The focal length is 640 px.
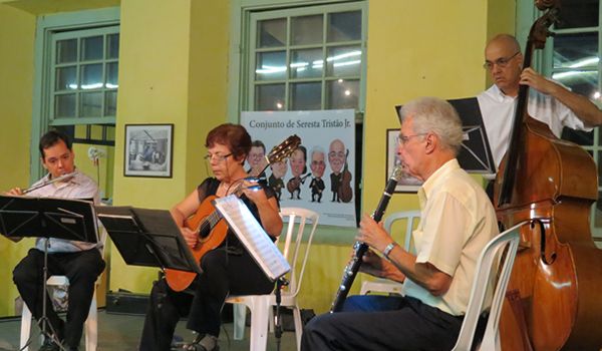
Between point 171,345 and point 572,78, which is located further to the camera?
point 572,78

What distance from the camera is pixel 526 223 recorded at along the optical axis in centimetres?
221

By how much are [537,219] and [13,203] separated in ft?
7.29

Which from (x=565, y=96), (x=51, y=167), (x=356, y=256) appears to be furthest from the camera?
(x=51, y=167)

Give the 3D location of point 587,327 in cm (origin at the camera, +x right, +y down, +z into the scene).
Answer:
(91, 48, 204)

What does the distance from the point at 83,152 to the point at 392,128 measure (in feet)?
10.9

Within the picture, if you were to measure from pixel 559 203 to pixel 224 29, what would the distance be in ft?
10.3

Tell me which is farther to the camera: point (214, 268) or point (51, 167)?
point (51, 167)

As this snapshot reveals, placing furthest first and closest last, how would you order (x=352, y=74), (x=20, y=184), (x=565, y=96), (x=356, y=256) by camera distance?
(x=20, y=184)
(x=352, y=74)
(x=565, y=96)
(x=356, y=256)

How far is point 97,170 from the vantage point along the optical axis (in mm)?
6059

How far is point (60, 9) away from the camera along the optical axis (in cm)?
539

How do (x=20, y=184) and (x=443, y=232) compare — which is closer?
(x=443, y=232)

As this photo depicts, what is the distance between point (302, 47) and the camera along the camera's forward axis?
4555 mm

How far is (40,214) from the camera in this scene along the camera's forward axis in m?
2.92

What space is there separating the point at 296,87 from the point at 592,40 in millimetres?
1933

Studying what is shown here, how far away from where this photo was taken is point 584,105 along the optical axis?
268cm

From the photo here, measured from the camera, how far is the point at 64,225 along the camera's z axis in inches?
116

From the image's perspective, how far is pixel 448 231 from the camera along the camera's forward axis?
1.82m

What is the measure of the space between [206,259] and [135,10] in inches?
103

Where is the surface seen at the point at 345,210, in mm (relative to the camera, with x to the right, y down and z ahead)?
(295, 229, 4262)

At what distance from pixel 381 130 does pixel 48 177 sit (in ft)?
6.45

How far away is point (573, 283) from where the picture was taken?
2053 mm

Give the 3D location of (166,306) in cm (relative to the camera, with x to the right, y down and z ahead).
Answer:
(-59, 58, 284)
